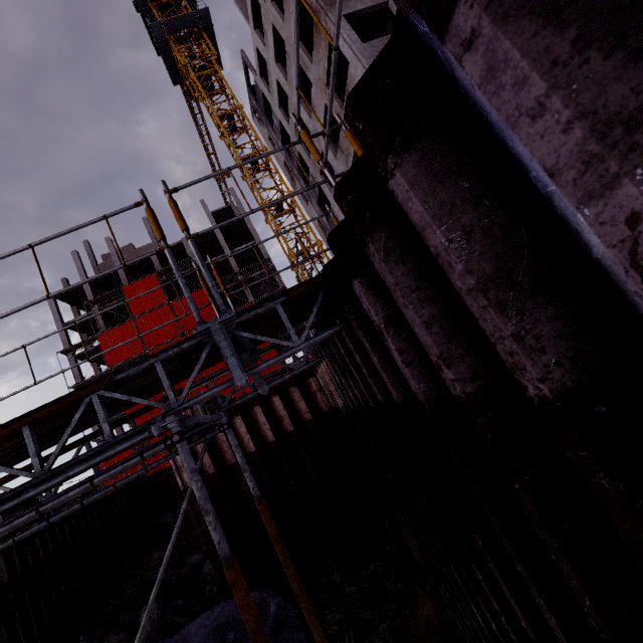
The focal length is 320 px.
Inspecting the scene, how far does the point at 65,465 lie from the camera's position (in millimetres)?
2238

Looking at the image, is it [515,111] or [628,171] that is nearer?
[628,171]

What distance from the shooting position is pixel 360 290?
6.82 feet

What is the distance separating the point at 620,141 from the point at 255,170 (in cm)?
2986

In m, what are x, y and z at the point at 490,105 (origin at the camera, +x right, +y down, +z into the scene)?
(0.38, -0.48, 0.72)

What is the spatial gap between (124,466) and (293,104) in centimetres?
3014

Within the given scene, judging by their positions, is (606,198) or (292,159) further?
(292,159)

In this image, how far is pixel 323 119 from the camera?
73.8ft

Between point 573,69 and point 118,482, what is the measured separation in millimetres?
4537

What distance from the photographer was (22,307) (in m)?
2.53

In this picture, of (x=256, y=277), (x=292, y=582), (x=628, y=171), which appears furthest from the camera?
(x=256, y=277)

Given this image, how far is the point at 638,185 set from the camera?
543mm

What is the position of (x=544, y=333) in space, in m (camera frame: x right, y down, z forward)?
(0.65, 0.03, 0.94)

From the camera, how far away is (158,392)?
3557 millimetres

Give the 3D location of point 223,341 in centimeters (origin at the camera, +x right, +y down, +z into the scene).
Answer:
(-75, 15, 248)

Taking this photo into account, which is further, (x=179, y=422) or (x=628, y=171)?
(x=179, y=422)

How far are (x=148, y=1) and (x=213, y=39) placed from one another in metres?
6.56

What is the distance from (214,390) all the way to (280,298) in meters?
0.88

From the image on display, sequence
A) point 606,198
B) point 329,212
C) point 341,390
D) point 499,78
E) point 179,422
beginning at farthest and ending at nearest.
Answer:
point 341,390 > point 329,212 > point 179,422 > point 499,78 > point 606,198

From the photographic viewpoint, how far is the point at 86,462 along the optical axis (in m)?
2.20

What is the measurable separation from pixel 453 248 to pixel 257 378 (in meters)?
3.17

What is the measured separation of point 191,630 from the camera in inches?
245

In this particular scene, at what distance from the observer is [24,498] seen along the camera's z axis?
212 centimetres
